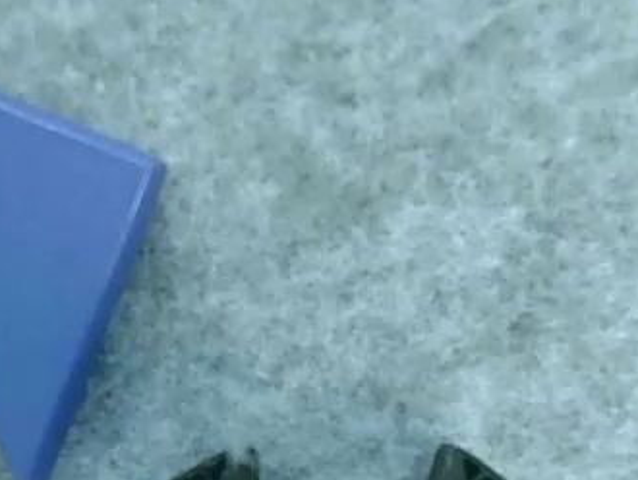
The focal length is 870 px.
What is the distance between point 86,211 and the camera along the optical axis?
0.107 metres

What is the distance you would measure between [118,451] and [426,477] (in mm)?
42

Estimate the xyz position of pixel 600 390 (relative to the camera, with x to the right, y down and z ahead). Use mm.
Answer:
(38, 20, 117)

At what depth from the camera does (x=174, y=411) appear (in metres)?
0.117

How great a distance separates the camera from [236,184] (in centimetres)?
11.6

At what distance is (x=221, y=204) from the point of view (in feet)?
0.382

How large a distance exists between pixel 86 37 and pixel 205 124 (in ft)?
0.062

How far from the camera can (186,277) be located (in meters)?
0.117

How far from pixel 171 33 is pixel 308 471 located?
61 mm

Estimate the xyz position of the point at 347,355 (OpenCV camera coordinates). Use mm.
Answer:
(4, 16, 117)

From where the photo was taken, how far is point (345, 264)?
117 mm

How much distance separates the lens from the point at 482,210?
11.7cm

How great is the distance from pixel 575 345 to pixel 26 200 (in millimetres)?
74

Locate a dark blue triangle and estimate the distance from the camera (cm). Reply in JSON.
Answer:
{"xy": [0, 221], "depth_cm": 10.7}

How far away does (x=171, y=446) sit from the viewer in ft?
0.384
